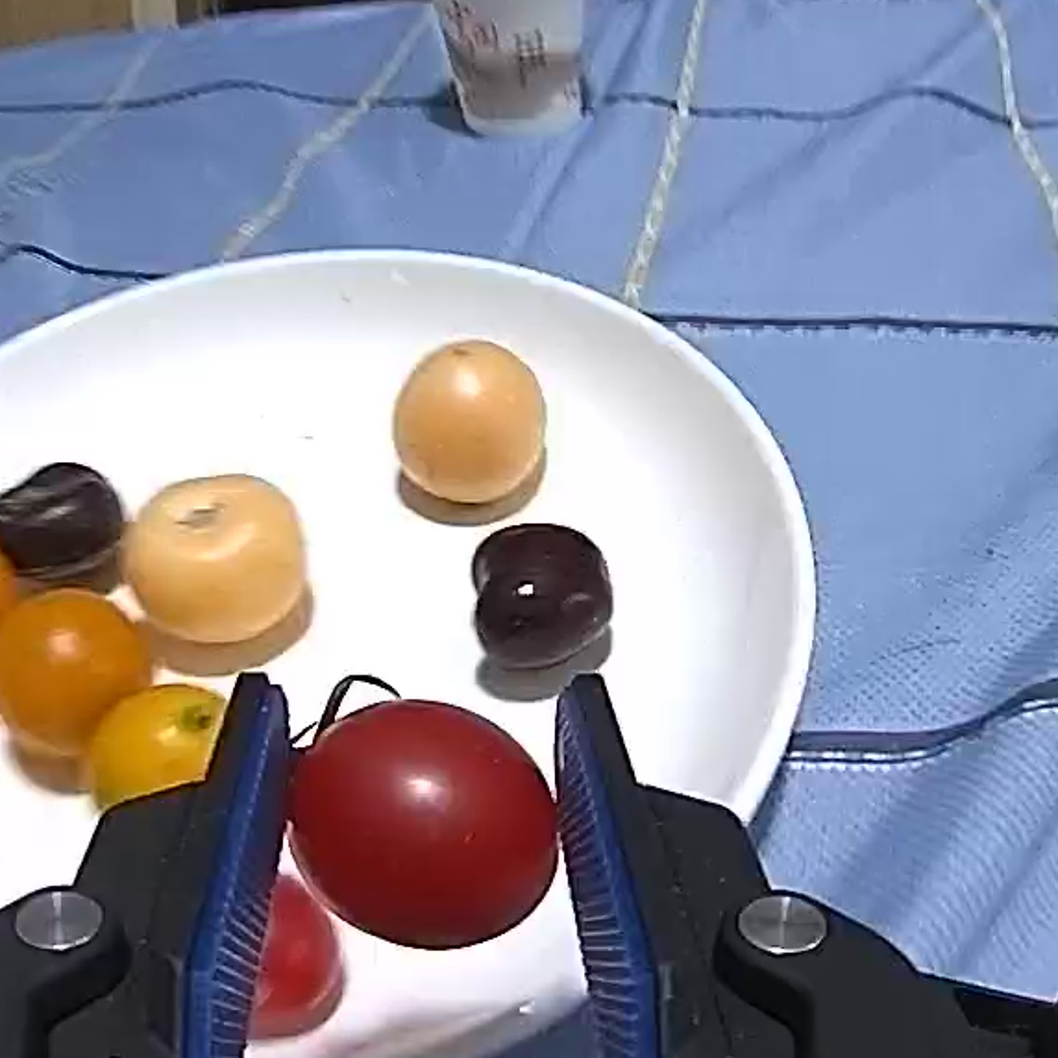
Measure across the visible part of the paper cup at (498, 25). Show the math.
Actual size ≈ 5.8 cm
Edge pixels: (441, 25), (579, 25)
Size in the image = 579 - 441 = 138 px
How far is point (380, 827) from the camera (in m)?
0.117
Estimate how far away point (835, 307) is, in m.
0.351
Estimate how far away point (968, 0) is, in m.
0.524
